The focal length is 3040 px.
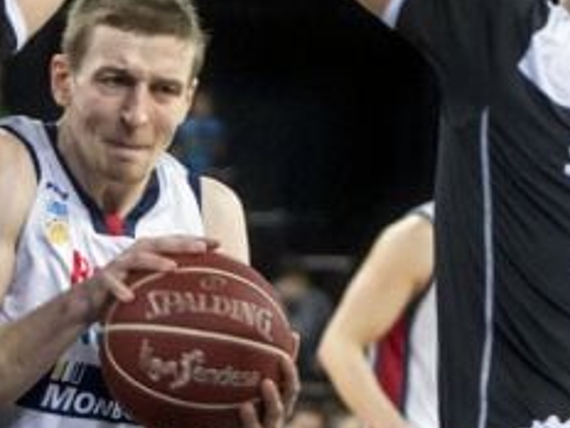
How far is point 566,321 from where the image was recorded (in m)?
4.92

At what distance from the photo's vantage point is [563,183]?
4.91 m

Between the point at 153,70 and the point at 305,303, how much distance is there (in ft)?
41.0

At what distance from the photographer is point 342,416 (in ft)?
50.4

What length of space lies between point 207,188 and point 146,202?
0.82ft

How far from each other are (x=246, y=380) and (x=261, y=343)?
0.25ft

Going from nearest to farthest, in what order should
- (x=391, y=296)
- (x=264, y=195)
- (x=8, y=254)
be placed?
1. (x=8, y=254)
2. (x=391, y=296)
3. (x=264, y=195)

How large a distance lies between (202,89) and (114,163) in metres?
19.4

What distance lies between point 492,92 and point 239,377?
869 mm

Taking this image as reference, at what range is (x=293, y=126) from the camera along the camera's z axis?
2671 centimetres

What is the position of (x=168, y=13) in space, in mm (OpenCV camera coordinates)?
(-232, -399, 6048)

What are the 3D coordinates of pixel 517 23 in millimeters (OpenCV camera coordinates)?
(371, -305, 4910)

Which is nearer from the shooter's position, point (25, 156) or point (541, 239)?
point (541, 239)

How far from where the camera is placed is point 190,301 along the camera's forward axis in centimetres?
553

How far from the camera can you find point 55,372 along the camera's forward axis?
19.6ft

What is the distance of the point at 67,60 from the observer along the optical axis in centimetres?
615

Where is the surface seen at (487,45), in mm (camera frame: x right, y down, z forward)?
(324, -270, 4911)

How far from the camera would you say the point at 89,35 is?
19.8 ft

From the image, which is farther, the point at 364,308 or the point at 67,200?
the point at 364,308

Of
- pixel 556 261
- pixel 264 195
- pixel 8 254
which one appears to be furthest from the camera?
pixel 264 195

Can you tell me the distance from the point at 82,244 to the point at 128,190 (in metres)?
0.18

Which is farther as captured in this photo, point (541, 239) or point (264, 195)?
point (264, 195)

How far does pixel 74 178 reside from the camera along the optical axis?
240 inches
